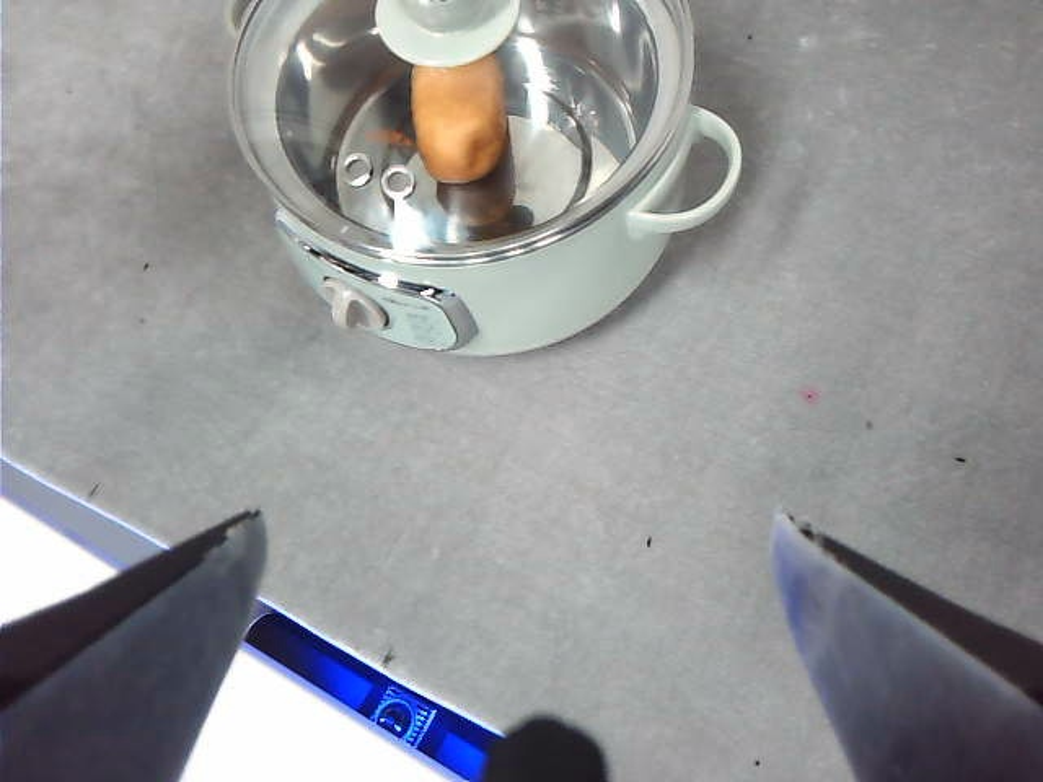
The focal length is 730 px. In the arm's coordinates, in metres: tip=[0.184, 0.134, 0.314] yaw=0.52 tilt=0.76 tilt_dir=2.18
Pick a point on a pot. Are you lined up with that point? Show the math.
Pot: pixel (538, 294)
Where the gripper would land if lowered straight down: (569, 635)
Error right in the picture: about -0.013 m
Error up in the picture: about 0.163 m
Picture right, in the arm's axes = (cos(yaw), sin(yaw)) = (cos(0.52), sin(0.52)) = (0.868, 0.497)
Picture up, in the arm's axes = (-sin(yaw), cos(yaw)) = (-0.497, 0.868)
Move = error right * picture right + error up * picture up = -0.013 * (0.868, 0.497) + 0.163 * (-0.497, 0.868) = (-0.092, 0.135) m
Goal = tip + move = (0.184, 0.134) + (-0.092, 0.135) = (0.092, 0.269) m
Length of the move = sqrt((-0.092)^2 + 0.135^2) = 0.163 m
Lined up (within 0.02 m)? 0.163 >= 0.02, so no
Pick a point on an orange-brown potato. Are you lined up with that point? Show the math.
Orange-brown potato: pixel (458, 119)
Where the gripper would land if lowered straight down: (569, 635)
Error right in the picture: about -0.055 m
Error up in the picture: about 0.255 m
Picture right, in the arm's axes = (cos(yaw), sin(yaw)) = (cos(0.52), sin(0.52)) = (0.868, 0.497)
Picture up, in the arm's axes = (-sin(yaw), cos(yaw)) = (-0.497, 0.868)
Move = error right * picture right + error up * picture up = -0.055 * (0.868, 0.497) + 0.255 * (-0.497, 0.868) = (-0.174, 0.194) m
Goal = tip + move = (0.184, 0.134) + (-0.174, 0.194) = (0.010, 0.328) m
Length of the move = sqrt((-0.174)^2 + 0.194^2) = 0.261 m
Lined up (within 0.02 m)? 0.261 >= 0.02, so no
